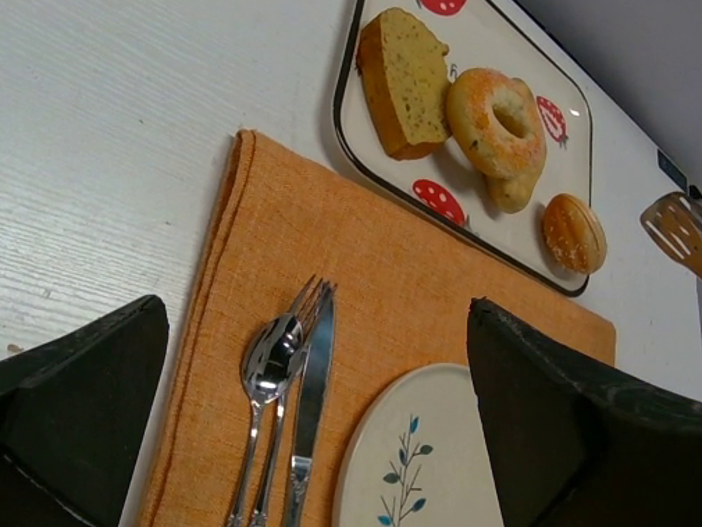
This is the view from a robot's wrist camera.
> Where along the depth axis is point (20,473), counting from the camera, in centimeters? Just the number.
8.1
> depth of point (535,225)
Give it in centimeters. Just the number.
55.8
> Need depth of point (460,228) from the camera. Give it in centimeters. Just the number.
46.2
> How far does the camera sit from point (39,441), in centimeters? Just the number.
8.5
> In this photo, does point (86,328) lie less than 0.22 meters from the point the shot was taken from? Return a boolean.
True
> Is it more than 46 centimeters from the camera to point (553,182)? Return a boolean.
True
